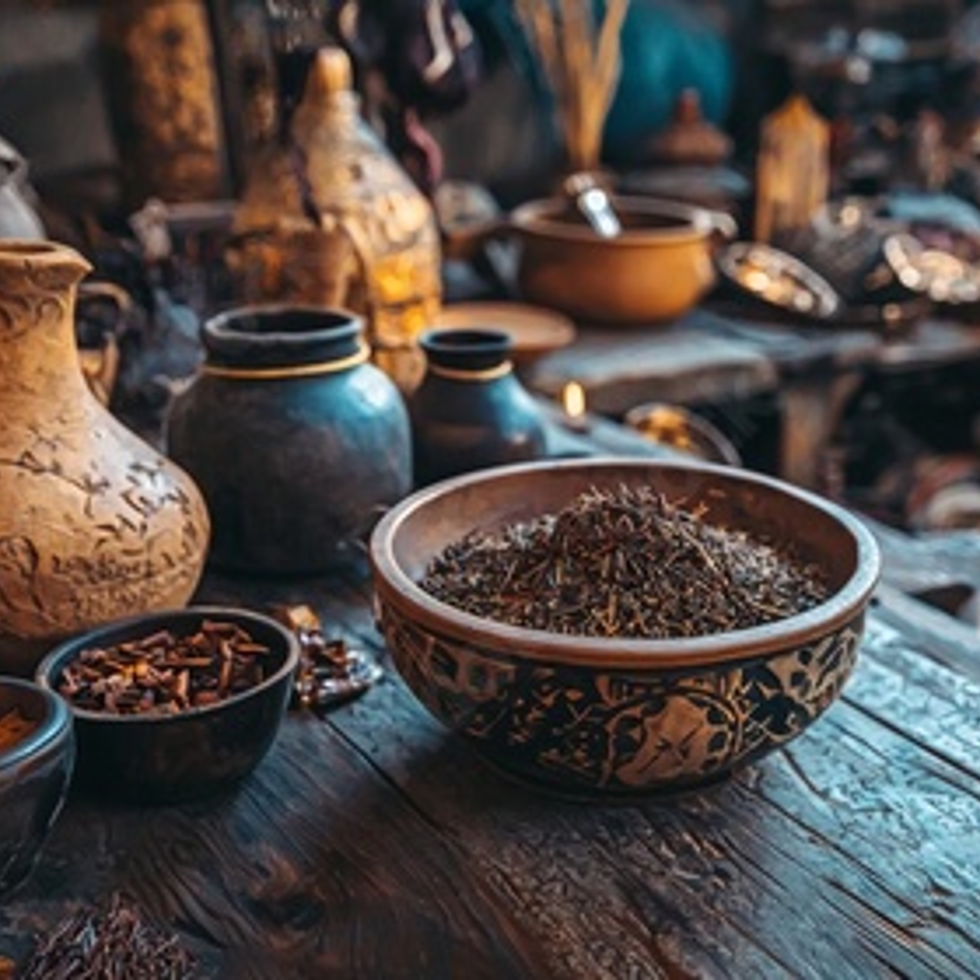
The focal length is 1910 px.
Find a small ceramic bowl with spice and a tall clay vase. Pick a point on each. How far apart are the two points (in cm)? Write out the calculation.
Small ceramic bowl with spice: at (621, 617), depth ≈ 72.4 cm
Tall clay vase: at (33, 481), depth ≈ 78.0 cm
Gap in the image plane ≈ 24.5 cm
Depth gap = 78.0 - 72.4 = 5.6 cm
Distance = √(gap in the image plane² + depth gap²) = √(24.5² + 5.6²) = 25.1 cm
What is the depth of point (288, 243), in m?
1.114
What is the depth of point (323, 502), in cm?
91.0
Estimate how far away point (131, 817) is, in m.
0.730
